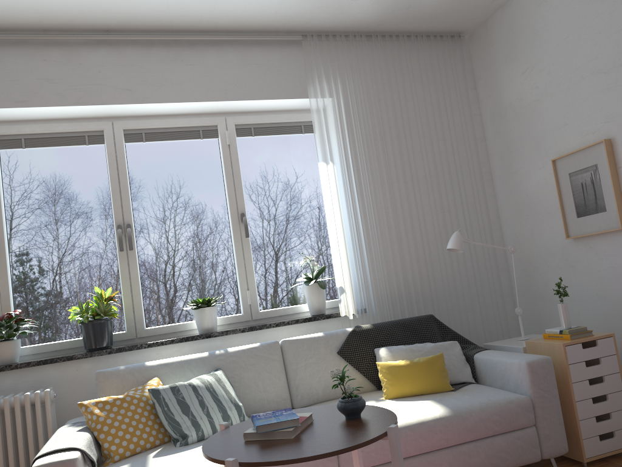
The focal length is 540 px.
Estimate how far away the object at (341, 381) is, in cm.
176.3
